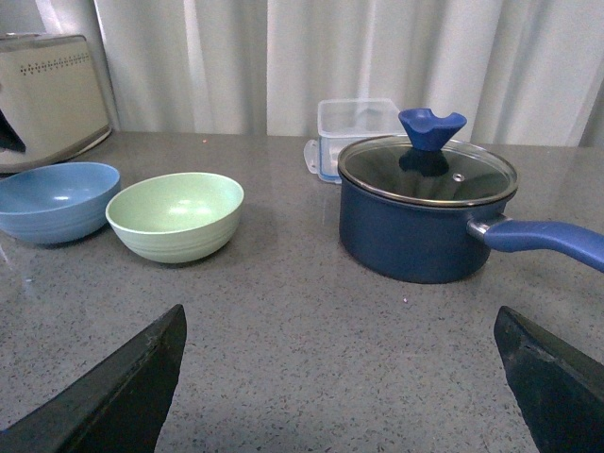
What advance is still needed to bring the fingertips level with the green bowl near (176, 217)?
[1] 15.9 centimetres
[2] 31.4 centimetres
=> 2
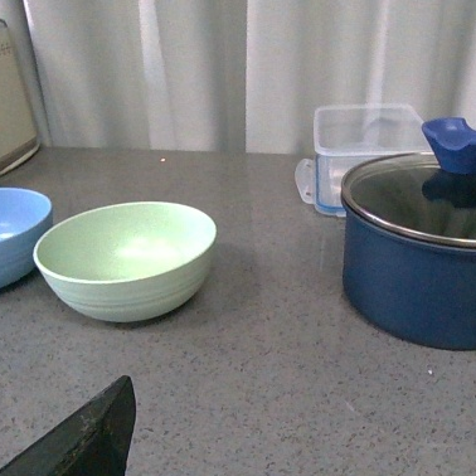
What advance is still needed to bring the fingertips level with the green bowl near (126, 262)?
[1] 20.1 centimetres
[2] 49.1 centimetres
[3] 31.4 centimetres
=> 3
